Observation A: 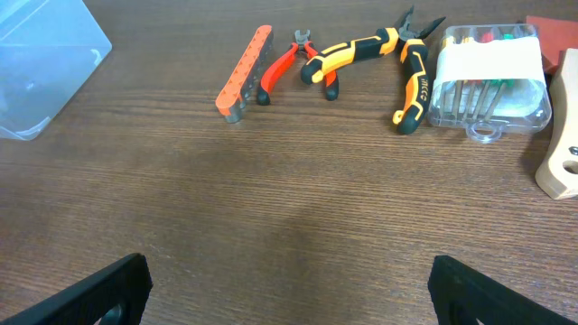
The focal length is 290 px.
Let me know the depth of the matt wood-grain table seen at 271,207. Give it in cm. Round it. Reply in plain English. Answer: About 22 centimeters.
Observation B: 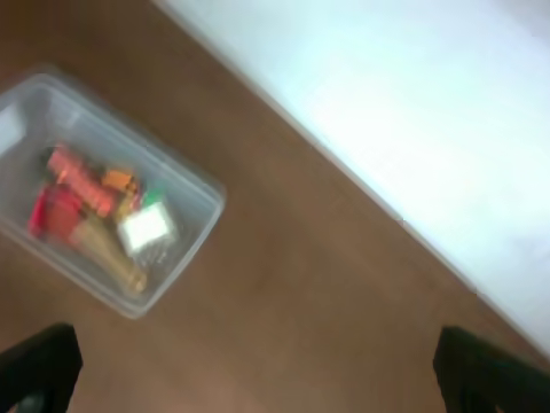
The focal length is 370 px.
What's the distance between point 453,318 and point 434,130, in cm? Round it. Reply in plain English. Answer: Approximately 33 centimeters.
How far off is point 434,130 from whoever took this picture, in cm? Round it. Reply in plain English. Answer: Roughly 57 centimeters from the viewpoint.
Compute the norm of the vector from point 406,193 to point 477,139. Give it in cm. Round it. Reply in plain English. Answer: roughly 17 centimeters
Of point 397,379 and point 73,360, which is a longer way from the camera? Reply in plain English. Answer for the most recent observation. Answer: Point 397,379 sits farther back.
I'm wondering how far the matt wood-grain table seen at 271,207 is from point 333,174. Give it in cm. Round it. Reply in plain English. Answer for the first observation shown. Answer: About 5 centimeters, straight-line.
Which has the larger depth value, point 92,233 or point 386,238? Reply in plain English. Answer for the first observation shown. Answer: Point 92,233.
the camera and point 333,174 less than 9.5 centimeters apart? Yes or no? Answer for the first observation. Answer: No
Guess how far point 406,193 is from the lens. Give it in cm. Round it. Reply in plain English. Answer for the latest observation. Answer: It's about 69 centimeters away.
